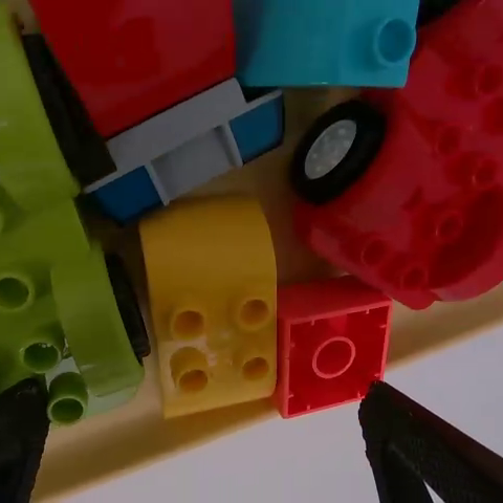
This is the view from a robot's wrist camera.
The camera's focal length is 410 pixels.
**Question:** If a crop box centered on the small red block at (333, 349) were slid until it was centered on the yellow block at (210, 304), would it slide left or right?
**Answer:** Left.

**Question:** Would moving the gripper rightward in the image take it from the yellow block at (210, 304) toward the small red block at (333, 349)?
**Answer:** Yes.

